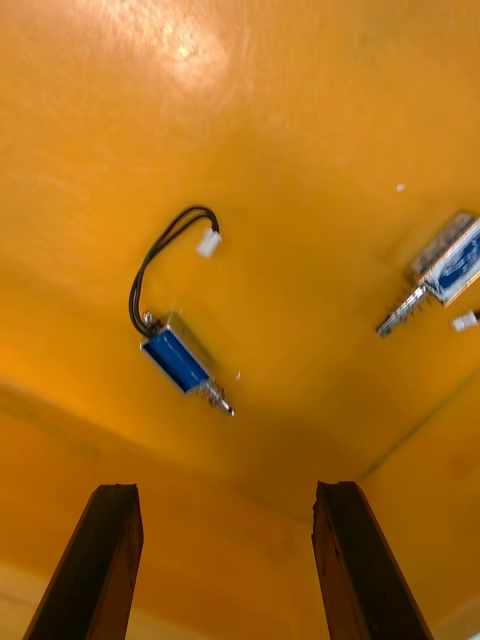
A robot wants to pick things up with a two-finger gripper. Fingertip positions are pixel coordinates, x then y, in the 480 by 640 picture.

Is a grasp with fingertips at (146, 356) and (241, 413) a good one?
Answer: No

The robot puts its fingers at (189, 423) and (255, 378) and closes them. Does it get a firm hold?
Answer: No

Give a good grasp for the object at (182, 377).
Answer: [[143, 376], [215, 328]]

